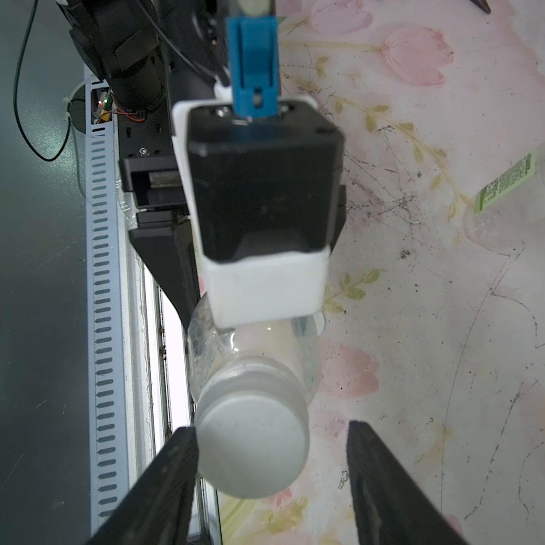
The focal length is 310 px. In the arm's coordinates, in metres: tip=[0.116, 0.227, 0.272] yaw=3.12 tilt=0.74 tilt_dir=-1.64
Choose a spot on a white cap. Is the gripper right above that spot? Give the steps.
White cap: at (252, 455)
Spot straight below the gripper: (271, 440)
Gap right in the image: about -0.006 m
Gap up in the image: about -0.005 m
Image right, in the arm's axes = (cos(yaw), sin(yaw)) = (cos(3.12), sin(3.12)) = (-1.000, 0.022)
Image up, in the arm's axes = (-sin(yaw), cos(yaw)) = (-0.022, -1.000)
Move = gap right * image right + gap up * image up = -0.006 * (-1.000, 0.022) + (-0.005) * (-0.022, -1.000) = (0.006, 0.005) m
Target = tip + move = (0.116, 0.227) + (0.006, 0.005) = (0.122, 0.232) m
Length of the move = sqrt(0.006^2 + 0.005^2) = 0.008 m
Lined up (within 0.02 m)? 0.008 < 0.02, so yes
